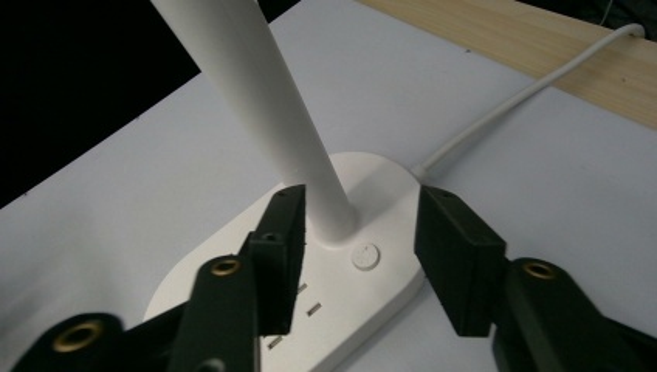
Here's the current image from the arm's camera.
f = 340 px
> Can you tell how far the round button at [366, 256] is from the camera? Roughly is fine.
17 cm.
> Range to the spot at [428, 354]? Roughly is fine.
17 cm.
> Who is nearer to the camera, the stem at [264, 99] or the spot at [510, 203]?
The stem at [264, 99].
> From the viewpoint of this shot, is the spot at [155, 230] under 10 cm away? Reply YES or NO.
NO.
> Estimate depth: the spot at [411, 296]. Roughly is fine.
17 cm.
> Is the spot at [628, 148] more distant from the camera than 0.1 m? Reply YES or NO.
YES.
